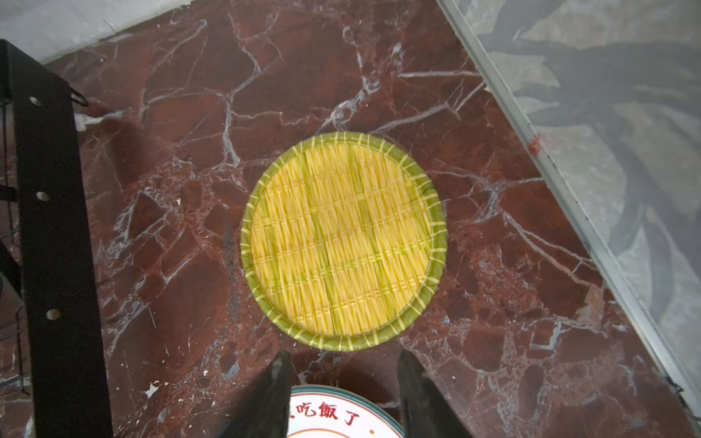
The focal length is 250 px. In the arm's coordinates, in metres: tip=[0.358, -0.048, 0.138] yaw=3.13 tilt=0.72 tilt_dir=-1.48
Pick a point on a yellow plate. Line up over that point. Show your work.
Yellow plate: at (343, 239)
Going straight down, the gripper lands at: (356, 322)
Offset right in the image ≈ -0.013 m
Offset up in the image ≈ 0.067 m
Image right, in the arm's axes = (cos(yaw), sin(yaw)) = (cos(3.13), sin(3.13)) = (-1.000, 0.012)
Image up, in the arm's axes = (-sin(yaw), cos(yaw)) = (-0.012, -1.000)
Move = offset right × image right + offset up × image up = -0.013 × (-1.000, 0.012) + 0.067 × (-0.012, -1.000) = (0.012, -0.067) m
Target = tip + move = (0.358, -0.048) + (0.012, -0.067) = (0.370, -0.115) m
Length of the move = √(0.012² + (-0.067)²) = 0.068 m
Lined up before the move (within 0.02 m)? 0.068 ≥ 0.02, so no
